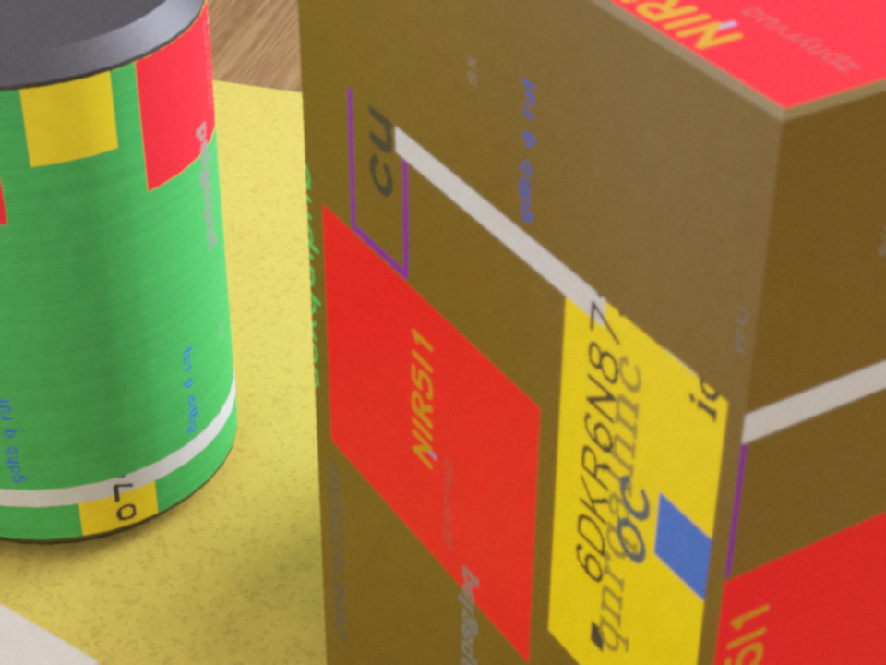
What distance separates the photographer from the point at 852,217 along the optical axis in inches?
6.85

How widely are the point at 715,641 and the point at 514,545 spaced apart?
0.144ft

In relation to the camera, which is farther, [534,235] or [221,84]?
[221,84]

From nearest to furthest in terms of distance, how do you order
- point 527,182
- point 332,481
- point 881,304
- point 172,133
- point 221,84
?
1. point 881,304
2. point 527,182
3. point 332,481
4. point 172,133
5. point 221,84

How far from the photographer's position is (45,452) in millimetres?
349

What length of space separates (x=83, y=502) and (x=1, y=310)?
48mm

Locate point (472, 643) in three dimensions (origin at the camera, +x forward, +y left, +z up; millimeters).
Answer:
(259, -4, -45)

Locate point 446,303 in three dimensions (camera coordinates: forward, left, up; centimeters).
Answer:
(23.4, 0.0, 0.4)

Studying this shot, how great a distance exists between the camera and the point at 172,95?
32.6cm

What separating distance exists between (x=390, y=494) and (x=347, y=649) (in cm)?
4.9

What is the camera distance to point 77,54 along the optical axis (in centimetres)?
30.9

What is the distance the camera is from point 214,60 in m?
1.980

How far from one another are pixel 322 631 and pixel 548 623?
0.120 m

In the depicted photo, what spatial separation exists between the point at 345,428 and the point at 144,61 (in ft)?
0.271

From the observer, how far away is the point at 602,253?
196mm

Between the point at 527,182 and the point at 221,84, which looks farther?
the point at 221,84

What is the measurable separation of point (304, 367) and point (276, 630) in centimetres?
8.8

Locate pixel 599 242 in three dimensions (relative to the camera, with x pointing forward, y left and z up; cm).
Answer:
(19.6, -1.7, 1.0)

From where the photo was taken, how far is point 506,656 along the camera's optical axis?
25.0cm

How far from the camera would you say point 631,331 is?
0.195m

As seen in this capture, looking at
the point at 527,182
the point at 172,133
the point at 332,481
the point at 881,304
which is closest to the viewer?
the point at 881,304

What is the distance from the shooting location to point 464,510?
248 mm

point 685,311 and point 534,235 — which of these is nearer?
point 685,311
